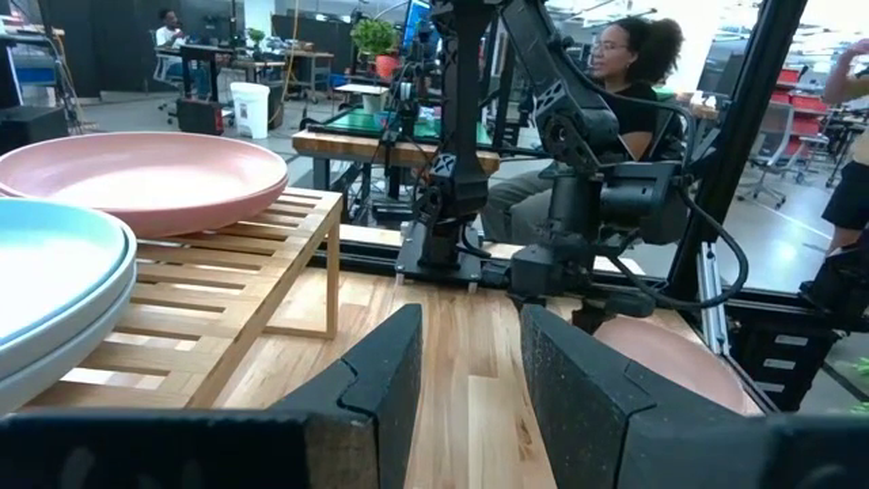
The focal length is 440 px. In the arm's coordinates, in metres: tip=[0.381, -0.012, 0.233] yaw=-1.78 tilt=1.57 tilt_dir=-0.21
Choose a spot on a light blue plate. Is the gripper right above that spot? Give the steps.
Light blue plate: at (56, 272)
Where the gripper would land: below the image
Error right in the image ≈ -0.195 m
Error up in the image ≈ 0.101 m
Image right, in the arm's axes = (cos(yaw), sin(yaw)) = (cos(-1.78), sin(-1.78)) = (-0.208, -0.978)
Image up, in the arm's axes = (-sin(yaw), cos(yaw)) = (0.978, -0.208)
Move = error right * image right + error up * image up = -0.195 * (-0.208, -0.978) + 0.101 * (0.978, -0.208) = (0.139, 0.170) m
Target = tip + move = (0.381, -0.012) + (0.139, 0.170) = (0.520, 0.158) m
Length of the move = sqrt(0.139^2 + 0.170^2) = 0.220 m
Lined up (within 0.02 m)? 0.220 >= 0.02, so no
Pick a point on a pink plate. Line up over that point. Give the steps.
Pink plate: at (136, 177)
Where the gripper would land: below the image
Error right in the image ≈ -0.255 m
Error up in the image ≈ 0.260 m
Image right, in the arm's axes = (cos(yaw), sin(yaw)) = (cos(-1.78), sin(-1.78)) = (-0.208, -0.978)
Image up, in the arm's axes = (-sin(yaw), cos(yaw)) = (0.978, -0.208)
Move = error right * image right + error up * image up = -0.255 * (-0.208, -0.978) + 0.260 * (0.978, -0.208) = (0.307, 0.195) m
Target = tip + move = (0.381, -0.012) + (0.307, 0.195) = (0.688, 0.183) m
Length of the move = sqrt(0.307^2 + 0.195^2) = 0.364 m
Already lined up (within 0.02 m)? 0.364 >= 0.02, so no
